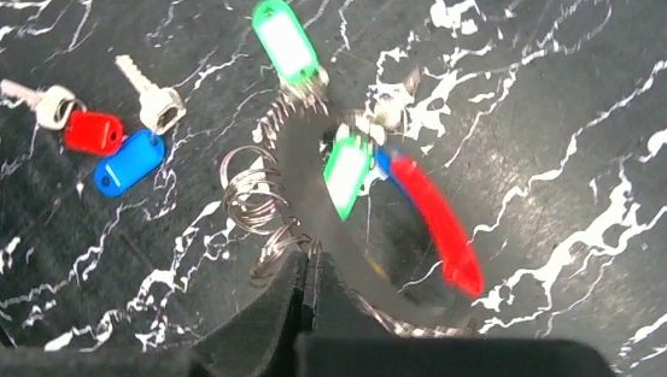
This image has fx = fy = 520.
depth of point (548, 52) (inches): 10.0
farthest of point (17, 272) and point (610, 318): point (17, 272)
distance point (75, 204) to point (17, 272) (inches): 2.3
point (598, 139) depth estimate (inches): 9.8
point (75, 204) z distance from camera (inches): 12.0
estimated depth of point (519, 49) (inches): 10.1
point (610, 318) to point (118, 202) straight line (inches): 10.5
